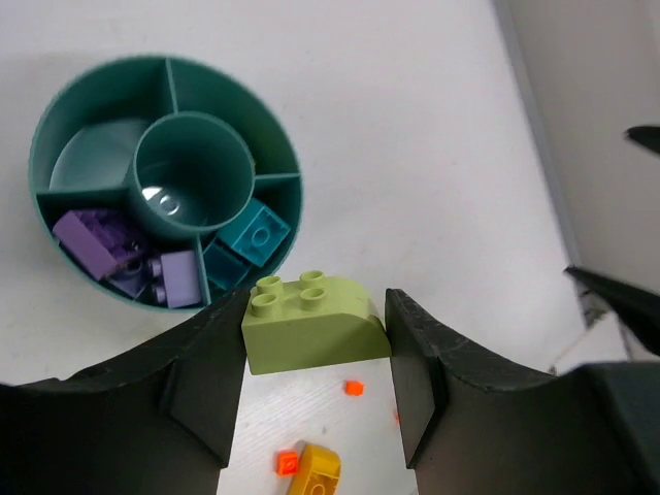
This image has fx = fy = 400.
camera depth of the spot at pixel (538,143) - 23.6 inches.
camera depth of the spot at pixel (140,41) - 12.3 inches.
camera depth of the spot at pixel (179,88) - 10.1 inches.
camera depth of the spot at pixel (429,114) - 18.7 inches.
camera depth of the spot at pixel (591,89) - 22.6 inches.
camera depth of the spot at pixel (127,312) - 11.4 inches.
